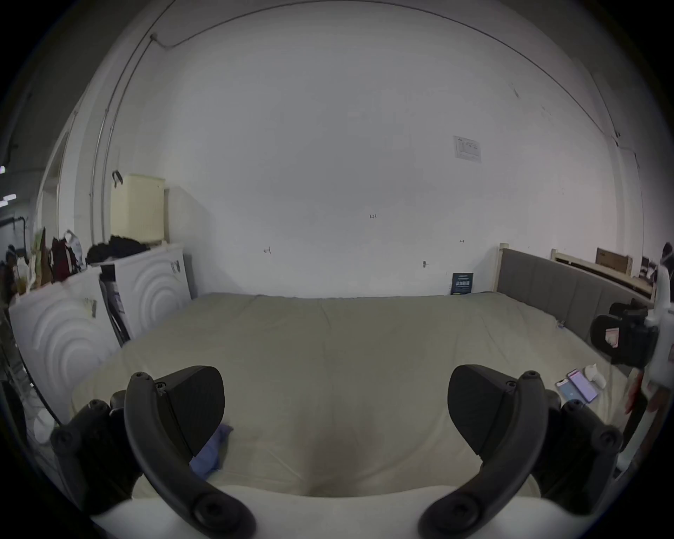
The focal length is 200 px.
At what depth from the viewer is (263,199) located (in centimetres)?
111.3

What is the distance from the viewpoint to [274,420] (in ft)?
1.20

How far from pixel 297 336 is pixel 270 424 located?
38.5cm

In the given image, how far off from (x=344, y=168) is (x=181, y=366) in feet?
3.99

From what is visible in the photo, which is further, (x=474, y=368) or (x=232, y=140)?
(x=232, y=140)

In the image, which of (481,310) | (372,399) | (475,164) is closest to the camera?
(372,399)

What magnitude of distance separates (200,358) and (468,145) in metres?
1.82

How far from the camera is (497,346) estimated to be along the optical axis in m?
0.56

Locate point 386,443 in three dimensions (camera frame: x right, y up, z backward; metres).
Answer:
(0.104, -0.367, -0.309)

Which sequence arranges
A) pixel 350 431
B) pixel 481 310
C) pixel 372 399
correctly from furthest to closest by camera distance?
1. pixel 481 310
2. pixel 372 399
3. pixel 350 431

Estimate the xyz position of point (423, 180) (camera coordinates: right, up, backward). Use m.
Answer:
(0.527, 0.549, -1.062)

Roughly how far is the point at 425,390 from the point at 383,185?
3.413 ft

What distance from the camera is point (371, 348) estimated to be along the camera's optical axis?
2.146 ft

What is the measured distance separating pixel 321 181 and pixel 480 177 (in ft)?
3.49

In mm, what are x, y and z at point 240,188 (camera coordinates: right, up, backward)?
(-613, 518, -1097)

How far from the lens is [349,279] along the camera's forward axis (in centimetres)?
121.4

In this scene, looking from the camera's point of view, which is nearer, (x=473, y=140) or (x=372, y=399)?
(x=372, y=399)

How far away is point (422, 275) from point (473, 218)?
527mm

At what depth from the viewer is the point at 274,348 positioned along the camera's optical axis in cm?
64.0

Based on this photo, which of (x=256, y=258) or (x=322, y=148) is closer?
(x=322, y=148)

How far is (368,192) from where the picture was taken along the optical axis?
1.09 metres

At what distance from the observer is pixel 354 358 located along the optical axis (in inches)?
23.84

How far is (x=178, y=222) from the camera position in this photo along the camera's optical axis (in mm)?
1148
